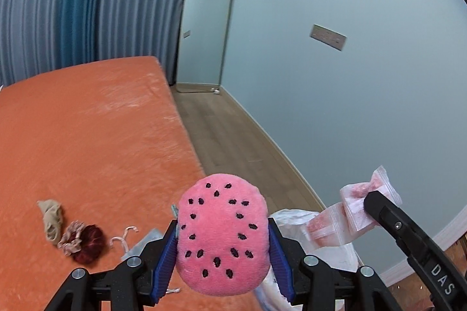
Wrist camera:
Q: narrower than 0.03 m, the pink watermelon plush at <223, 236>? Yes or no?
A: no
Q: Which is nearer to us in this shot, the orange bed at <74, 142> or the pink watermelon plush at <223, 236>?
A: the pink watermelon plush
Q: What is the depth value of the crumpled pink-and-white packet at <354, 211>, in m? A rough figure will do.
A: 0.14 m
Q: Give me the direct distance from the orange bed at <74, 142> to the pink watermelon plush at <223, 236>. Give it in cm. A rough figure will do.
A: 61 cm
